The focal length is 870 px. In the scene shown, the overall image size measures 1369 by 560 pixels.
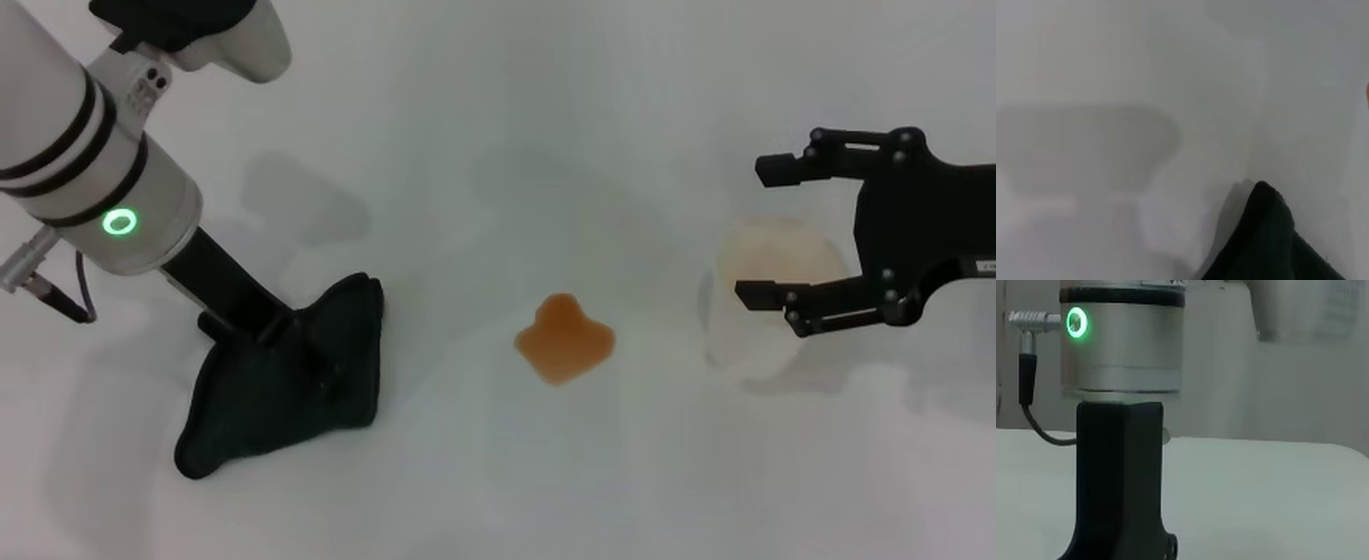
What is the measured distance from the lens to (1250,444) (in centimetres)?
86.1

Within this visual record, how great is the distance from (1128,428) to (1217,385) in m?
1.231

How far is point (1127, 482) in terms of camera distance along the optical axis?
356mm

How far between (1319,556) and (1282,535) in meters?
0.038

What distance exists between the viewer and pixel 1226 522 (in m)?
0.680

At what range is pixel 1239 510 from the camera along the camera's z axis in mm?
705

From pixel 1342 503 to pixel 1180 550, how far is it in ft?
0.636

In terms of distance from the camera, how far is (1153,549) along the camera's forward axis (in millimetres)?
384

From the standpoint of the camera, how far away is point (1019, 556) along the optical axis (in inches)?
22.79

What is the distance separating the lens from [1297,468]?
81.6 cm

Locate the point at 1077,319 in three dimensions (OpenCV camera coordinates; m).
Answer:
(-0.042, -0.039, 0.349)

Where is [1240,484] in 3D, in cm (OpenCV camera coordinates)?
(5.1, 5.6, 75.8)

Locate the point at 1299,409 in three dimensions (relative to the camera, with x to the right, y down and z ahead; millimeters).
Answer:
(174, -15, 1296)

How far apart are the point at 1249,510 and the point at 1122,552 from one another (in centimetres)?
35.5

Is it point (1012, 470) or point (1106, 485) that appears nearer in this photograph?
point (1106, 485)

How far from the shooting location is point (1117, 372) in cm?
34.8

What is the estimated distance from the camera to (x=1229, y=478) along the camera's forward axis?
76.5 cm

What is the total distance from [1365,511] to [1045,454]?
0.282 m

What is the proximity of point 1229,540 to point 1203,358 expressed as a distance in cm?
101.8

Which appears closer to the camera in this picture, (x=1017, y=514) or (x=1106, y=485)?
(x=1106, y=485)
